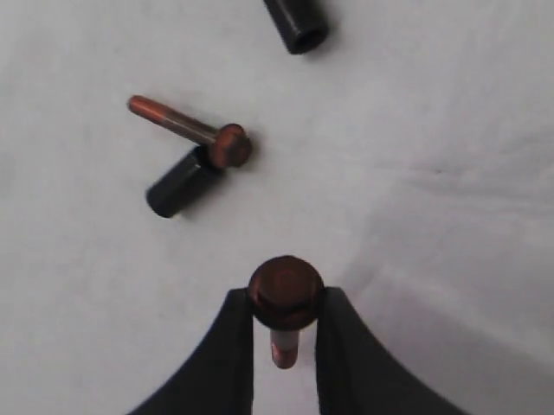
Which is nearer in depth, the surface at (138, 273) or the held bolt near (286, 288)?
the held bolt near (286, 288)
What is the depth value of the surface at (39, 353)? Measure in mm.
252 mm
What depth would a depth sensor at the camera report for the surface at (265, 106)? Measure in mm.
188 mm
